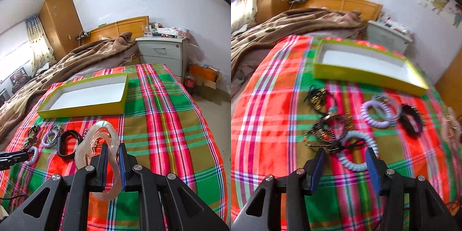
Question: Could you work out the distance between the spot at pixel (96, 94) and the spot at pixel (165, 169)? (in inches) Leave out the unit.
Answer: 10.4

Question: Could you tell me how far apart the spot at pixel (98, 35) and the spot at pixel (181, 122) really are? (in inches) Leave out the unit.
Answer: 74.7

Question: How far from the spot at pixel (94, 198) is the spot at pixel (106, 27)? (in inches) Leave out the unit.
Answer: 72.0

